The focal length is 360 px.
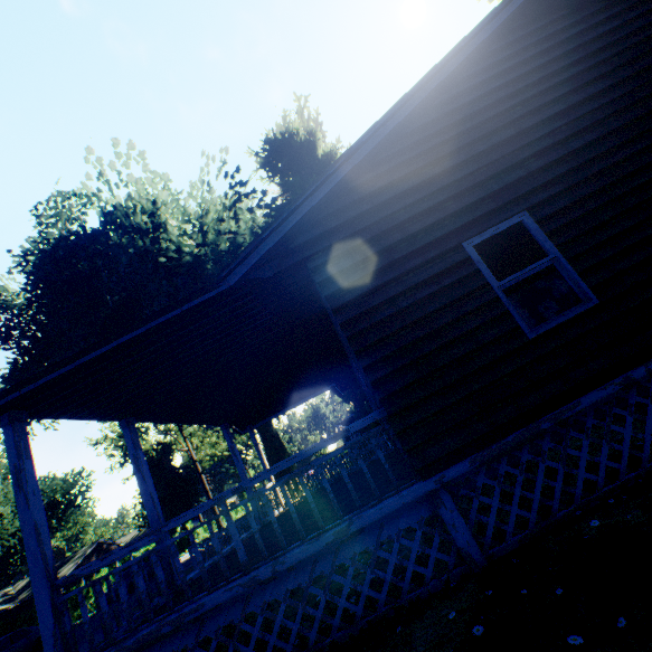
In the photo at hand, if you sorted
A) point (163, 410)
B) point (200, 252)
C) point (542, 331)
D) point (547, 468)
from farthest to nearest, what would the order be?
point (200, 252) > point (163, 410) > point (547, 468) > point (542, 331)

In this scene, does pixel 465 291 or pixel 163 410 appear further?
pixel 163 410

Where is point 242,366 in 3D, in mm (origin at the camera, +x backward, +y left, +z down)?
(-8186, 1897, 912)

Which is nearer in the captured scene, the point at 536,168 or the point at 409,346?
the point at 409,346

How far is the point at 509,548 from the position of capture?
4.00 m

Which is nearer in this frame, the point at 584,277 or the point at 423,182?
the point at 584,277

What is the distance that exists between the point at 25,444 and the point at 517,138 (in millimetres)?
8591

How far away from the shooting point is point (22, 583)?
129 feet

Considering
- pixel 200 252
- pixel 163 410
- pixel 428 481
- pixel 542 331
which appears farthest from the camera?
pixel 200 252

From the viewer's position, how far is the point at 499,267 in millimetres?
9912

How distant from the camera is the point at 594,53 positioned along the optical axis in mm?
5644

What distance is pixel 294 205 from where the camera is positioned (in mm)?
4931

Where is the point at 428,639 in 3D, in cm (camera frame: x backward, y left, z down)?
(-324, -95, 288)

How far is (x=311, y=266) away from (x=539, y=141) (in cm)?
394

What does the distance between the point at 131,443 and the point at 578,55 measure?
1075 cm

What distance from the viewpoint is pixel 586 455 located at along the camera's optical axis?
4156 millimetres

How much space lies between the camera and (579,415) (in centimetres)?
427

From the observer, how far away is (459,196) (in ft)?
17.3

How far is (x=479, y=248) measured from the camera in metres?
7.69

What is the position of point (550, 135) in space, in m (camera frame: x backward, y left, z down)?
(-5.34, -3.40, -2.88)

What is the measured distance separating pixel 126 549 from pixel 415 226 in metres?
5.83

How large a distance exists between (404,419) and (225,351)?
155 inches

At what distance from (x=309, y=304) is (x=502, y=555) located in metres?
4.79
